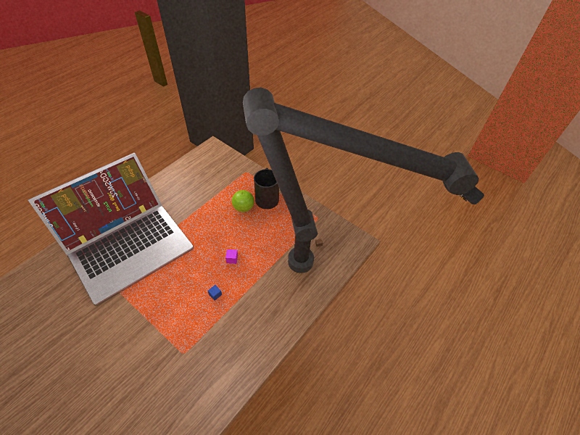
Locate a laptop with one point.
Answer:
(112, 227)

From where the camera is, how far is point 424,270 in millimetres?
2149

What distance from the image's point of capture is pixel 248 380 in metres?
0.917

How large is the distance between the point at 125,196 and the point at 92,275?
252 millimetres

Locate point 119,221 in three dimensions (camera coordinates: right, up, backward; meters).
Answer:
(-0.530, -0.012, -1.166)

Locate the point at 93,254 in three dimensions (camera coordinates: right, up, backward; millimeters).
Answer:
(-582, -109, -1109)

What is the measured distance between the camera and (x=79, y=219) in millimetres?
1100

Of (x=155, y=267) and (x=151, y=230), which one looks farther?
(x=151, y=230)

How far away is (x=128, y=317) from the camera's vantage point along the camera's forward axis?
3.297 feet

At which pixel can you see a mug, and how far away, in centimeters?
[266,194], 119.1 centimeters

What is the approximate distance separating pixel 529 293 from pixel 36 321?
2.286 m

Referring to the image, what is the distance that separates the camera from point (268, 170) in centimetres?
121.6

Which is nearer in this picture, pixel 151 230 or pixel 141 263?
pixel 141 263

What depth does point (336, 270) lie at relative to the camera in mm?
1113

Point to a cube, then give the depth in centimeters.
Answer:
(214, 292), 102.9 centimeters

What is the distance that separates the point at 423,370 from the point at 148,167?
2102 millimetres

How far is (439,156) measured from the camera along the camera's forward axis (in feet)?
2.407

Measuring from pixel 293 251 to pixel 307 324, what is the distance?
0.711 ft

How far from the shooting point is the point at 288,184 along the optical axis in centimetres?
81.0

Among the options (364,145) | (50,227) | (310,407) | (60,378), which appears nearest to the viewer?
(364,145)

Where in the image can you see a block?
(231, 256)
